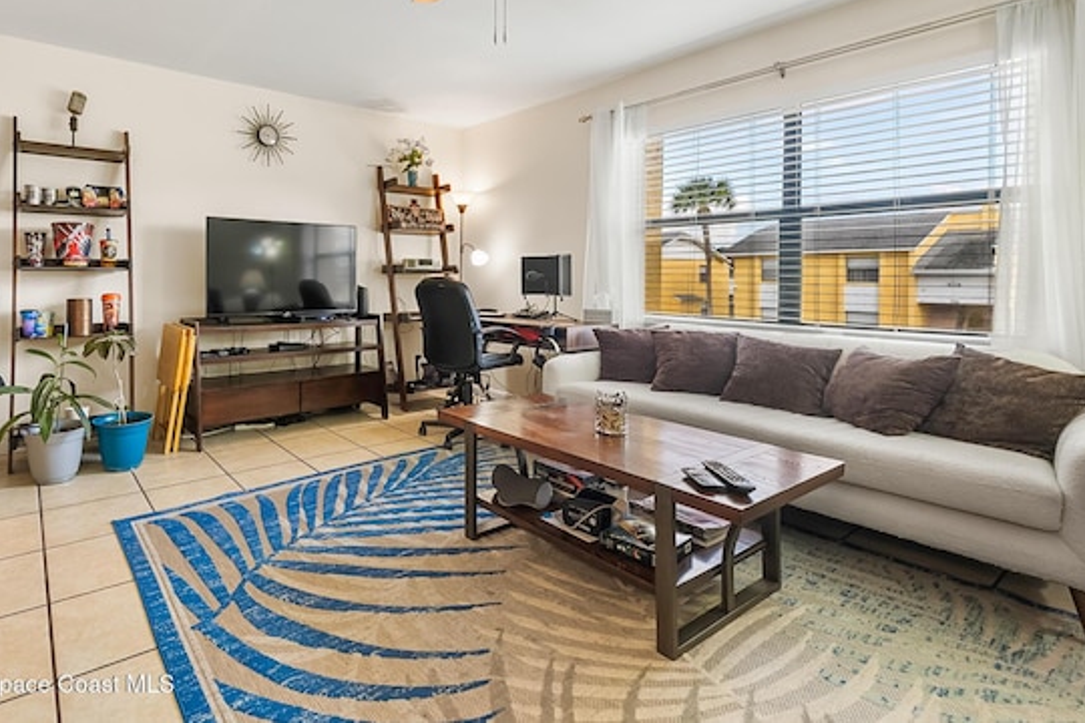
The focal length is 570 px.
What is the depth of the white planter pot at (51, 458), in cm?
283.1
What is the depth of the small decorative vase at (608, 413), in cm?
210.4
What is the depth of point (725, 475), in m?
1.597
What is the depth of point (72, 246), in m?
3.400
